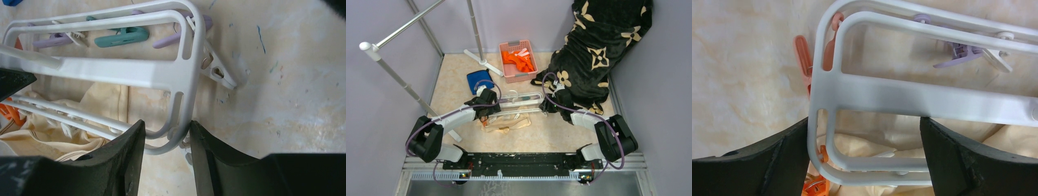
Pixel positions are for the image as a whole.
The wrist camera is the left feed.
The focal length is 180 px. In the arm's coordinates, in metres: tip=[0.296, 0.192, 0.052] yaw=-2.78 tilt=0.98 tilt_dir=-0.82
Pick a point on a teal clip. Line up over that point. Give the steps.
Teal clip: pixel (120, 37)
Spot straight below the gripper: (168, 123)
Gap right in the image: about -0.076 m
Gap up in the image: about 0.091 m
Image right, in the arm's axes = (cos(yaw), sin(yaw)) = (cos(-2.78), sin(-2.78)) = (-0.935, -0.354)
Image up, in the arm's axes = (-sin(yaw), cos(yaw)) = (0.354, -0.935)
Move = gap right * image right + gap up * image up = -0.076 * (-0.935, -0.354) + 0.091 * (0.354, -0.935) = (0.103, -0.058) m
Target = tip + move = (0.296, 0.192) + (0.103, -0.058) = (0.399, 0.134) m
Length of the move = sqrt(0.103^2 + (-0.058)^2) = 0.118 m
Already lined up (within 0.02 m)? 0.118 >= 0.02, so no
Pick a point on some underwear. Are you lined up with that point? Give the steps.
Underwear: pixel (102, 102)
Spot straight below the gripper: (168, 123)
Gap right in the image: about -0.116 m
Gap up in the image: about 0.016 m
Image right, in the arm's axes = (cos(yaw), sin(yaw)) = (cos(-2.78), sin(-2.78)) = (-0.935, -0.354)
Image up, in the arm's axes = (-sin(yaw), cos(yaw)) = (0.354, -0.935)
Move = gap right * image right + gap up * image up = -0.116 * (-0.935, -0.354) + 0.016 * (0.354, -0.935) = (0.114, 0.026) m
Target = tip + move = (0.296, 0.192) + (0.114, 0.026) = (0.410, 0.218) m
Length of the move = sqrt(0.114^2 + 0.026^2) = 0.117 m
Lined up (within 0.02 m)? 0.117 >= 0.02, so no
